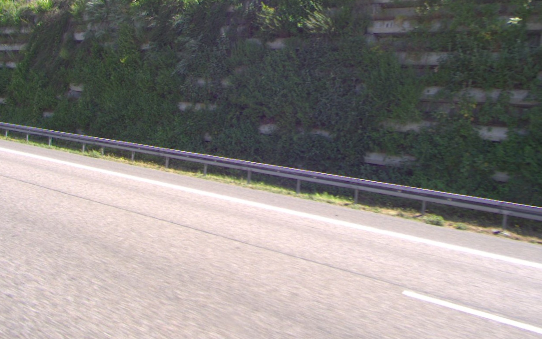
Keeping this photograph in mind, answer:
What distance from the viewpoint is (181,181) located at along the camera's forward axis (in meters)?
13.8

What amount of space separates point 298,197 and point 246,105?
6950 mm

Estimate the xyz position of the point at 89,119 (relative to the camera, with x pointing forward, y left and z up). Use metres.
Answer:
(23.86, 10.03, 2.68)

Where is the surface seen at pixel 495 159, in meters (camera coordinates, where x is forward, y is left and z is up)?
(13.94, -7.13, 0.31)

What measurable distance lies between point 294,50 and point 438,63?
5.87m

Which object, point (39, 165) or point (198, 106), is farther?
point (198, 106)

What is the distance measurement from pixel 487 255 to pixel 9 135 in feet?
87.9

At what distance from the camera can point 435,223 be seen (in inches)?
446

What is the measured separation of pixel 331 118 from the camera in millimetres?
16758

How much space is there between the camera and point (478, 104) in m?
14.5

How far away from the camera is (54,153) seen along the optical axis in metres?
18.2

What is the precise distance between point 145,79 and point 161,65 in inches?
46.3

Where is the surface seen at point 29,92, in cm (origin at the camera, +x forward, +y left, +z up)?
(2702, 1518, 468)

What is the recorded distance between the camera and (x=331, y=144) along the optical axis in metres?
16.6

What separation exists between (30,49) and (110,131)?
445 inches

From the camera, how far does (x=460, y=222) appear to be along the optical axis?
12.7 metres

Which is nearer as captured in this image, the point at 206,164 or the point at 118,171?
the point at 118,171

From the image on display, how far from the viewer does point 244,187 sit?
14492 mm

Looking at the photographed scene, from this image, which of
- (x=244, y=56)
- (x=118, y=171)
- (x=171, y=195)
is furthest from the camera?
(x=244, y=56)

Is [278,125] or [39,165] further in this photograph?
[278,125]

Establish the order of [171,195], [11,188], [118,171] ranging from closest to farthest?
1. [11,188]
2. [171,195]
3. [118,171]

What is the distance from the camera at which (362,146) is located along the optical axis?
16.2 meters

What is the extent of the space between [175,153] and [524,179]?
11926 mm
